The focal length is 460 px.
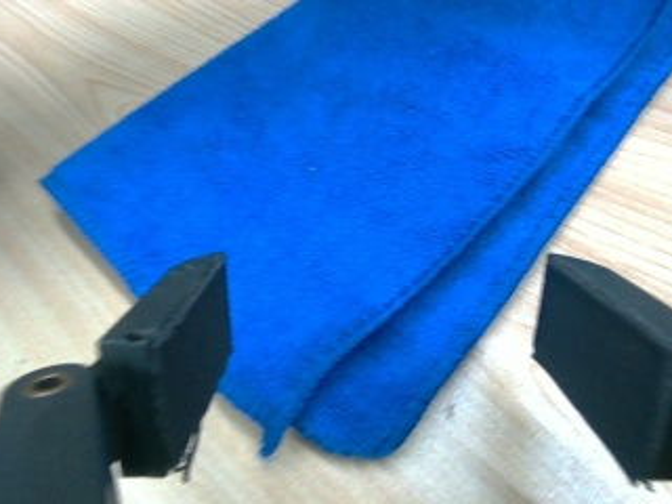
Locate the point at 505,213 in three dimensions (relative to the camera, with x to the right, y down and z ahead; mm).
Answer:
(56, -13, 151)

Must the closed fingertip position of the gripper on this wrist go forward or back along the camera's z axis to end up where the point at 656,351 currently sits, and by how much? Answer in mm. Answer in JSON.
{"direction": "back", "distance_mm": 49}

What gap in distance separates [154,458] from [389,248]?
0.097 metres

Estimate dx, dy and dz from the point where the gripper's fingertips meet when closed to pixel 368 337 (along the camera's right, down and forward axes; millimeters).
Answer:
(-2, 16, 9)

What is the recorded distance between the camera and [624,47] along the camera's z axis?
18.0cm

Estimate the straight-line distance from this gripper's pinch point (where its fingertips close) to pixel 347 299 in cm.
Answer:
2.2

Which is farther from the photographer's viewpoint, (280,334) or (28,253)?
(28,253)

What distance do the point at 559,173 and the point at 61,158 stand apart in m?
0.200

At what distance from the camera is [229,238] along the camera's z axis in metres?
0.161

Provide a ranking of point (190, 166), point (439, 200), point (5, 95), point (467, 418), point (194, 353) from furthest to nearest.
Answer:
1. point (5, 95)
2. point (190, 166)
3. point (439, 200)
4. point (467, 418)
5. point (194, 353)

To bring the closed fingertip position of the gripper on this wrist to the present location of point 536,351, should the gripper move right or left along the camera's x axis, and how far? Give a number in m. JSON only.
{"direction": "right", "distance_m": 0.031}

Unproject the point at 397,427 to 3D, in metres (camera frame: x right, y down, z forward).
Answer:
(0.017, 0.047, 0.122)

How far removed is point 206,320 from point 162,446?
0.073 feet

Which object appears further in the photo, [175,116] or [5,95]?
[5,95]

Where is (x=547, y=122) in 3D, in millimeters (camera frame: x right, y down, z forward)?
(78, -48, 166)

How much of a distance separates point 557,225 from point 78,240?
171mm

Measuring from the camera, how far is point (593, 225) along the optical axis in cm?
14.7

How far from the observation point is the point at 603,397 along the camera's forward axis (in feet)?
0.245

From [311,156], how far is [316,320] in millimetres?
73

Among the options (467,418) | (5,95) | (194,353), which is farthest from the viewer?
(5,95)

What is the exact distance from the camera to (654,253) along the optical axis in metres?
0.140

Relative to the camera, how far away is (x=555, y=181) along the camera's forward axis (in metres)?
0.154

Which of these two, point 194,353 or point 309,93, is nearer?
point 194,353

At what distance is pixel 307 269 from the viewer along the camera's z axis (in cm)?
14.4

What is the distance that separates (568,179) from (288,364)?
0.367 feet

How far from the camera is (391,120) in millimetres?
177

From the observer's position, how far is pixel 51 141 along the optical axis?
204 millimetres
